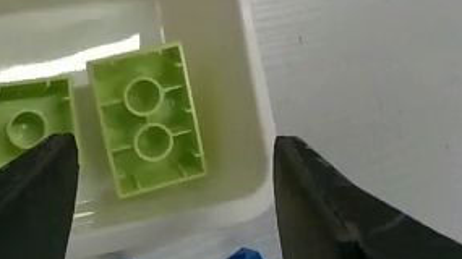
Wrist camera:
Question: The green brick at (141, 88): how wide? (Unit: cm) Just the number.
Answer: 3.2

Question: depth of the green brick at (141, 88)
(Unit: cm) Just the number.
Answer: 21.9

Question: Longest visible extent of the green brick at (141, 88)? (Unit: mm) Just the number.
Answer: 47

